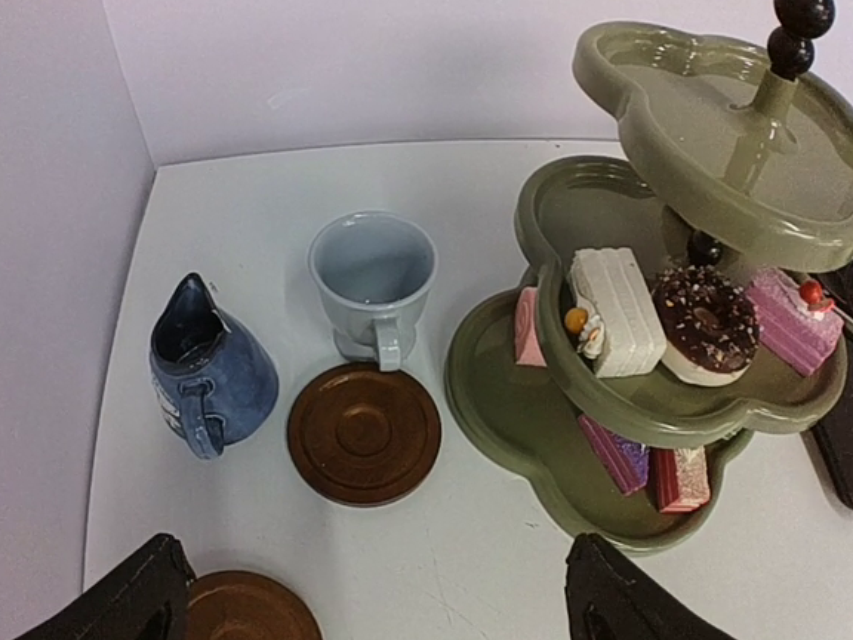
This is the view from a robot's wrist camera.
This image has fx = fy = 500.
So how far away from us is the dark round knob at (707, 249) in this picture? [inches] 9.7 in
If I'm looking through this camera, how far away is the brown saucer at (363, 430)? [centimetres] 35.2 cm
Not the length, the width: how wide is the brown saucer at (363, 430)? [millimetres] 107 mm
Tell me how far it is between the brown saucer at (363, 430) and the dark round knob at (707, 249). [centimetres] 25.6 cm
